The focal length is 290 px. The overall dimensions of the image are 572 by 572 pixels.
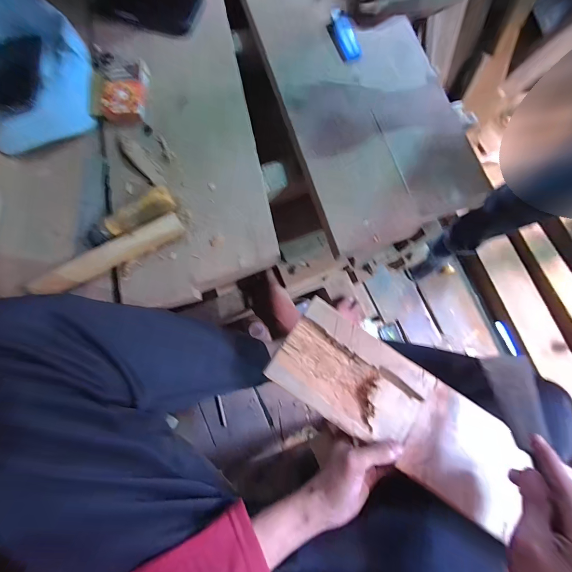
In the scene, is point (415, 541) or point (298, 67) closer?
point (415, 541)

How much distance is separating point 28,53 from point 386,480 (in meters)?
0.768

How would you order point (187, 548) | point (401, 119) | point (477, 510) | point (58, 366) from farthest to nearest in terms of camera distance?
point (401, 119) → point (477, 510) → point (187, 548) → point (58, 366)

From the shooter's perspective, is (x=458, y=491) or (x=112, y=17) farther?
(x=112, y=17)

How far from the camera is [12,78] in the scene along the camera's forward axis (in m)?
0.376

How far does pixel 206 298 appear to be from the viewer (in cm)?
58.5

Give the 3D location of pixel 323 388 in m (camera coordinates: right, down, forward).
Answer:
(0.045, 0.126, 0.371)

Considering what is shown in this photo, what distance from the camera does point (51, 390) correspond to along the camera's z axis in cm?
23.8

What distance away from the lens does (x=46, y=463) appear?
0.806ft

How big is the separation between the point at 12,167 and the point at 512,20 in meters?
1.118

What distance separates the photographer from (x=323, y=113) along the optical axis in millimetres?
413

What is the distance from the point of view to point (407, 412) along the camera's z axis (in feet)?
1.221

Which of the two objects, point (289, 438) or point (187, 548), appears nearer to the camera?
point (187, 548)

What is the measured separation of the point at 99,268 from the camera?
1.186 ft

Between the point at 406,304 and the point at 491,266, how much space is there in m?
0.291

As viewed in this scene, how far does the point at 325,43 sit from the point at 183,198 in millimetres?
321

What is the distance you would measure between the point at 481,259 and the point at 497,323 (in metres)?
0.235

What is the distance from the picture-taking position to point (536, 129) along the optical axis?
96.1 centimetres

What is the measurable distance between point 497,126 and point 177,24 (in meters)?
1.207

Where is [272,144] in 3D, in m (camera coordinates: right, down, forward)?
(-0.022, -0.217, 0.436)

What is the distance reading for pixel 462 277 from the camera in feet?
3.534

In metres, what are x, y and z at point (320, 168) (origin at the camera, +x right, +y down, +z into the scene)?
(0.046, -0.164, 0.400)

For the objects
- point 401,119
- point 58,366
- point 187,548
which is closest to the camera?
point 58,366
